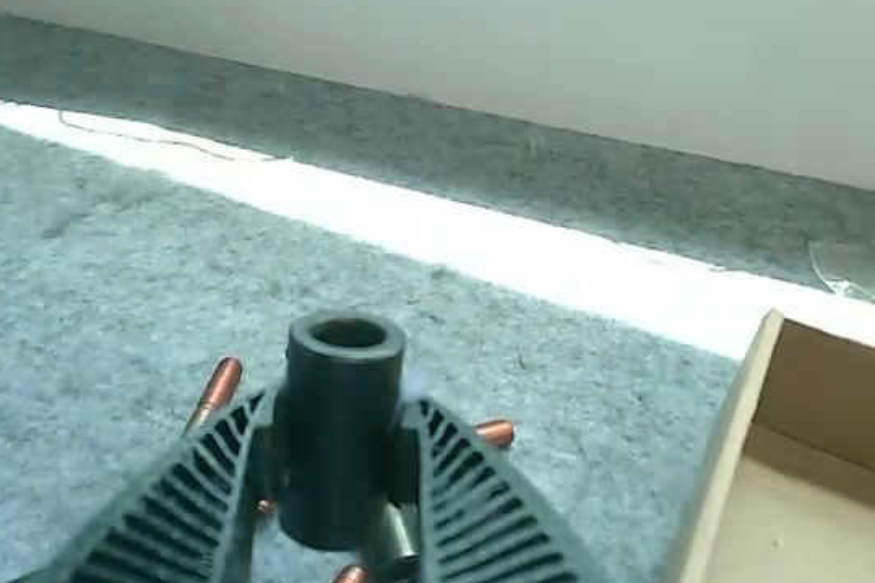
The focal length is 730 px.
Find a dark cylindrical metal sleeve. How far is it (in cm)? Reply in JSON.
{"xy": [340, 392], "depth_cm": 11.5}
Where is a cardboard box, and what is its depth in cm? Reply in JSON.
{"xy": [771, 559], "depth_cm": 22.9}
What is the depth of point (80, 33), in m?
0.576
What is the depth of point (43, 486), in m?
0.247
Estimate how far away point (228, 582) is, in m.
0.082
